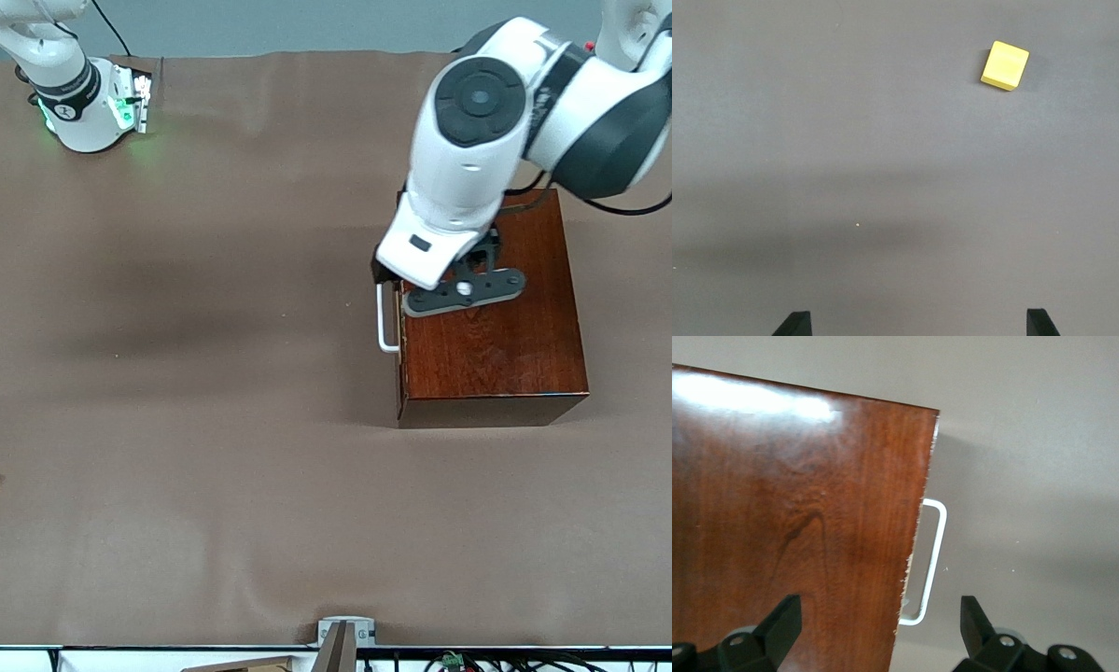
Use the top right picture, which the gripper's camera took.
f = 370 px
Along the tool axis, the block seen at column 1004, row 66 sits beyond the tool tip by 36 centimeters.
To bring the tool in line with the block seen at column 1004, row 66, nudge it right.
